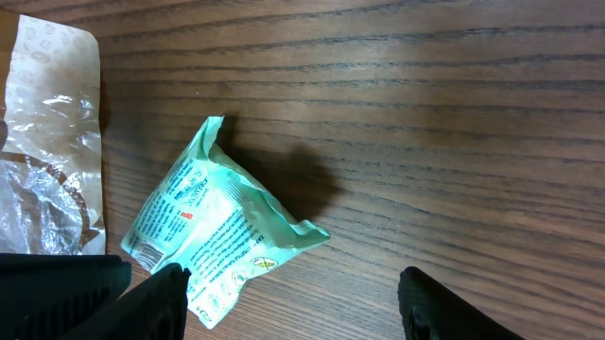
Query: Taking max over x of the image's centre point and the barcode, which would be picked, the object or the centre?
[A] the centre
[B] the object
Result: [A] the centre
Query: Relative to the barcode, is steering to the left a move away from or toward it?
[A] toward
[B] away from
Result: [A] toward
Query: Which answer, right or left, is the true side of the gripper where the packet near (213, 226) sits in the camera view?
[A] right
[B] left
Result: [B] left
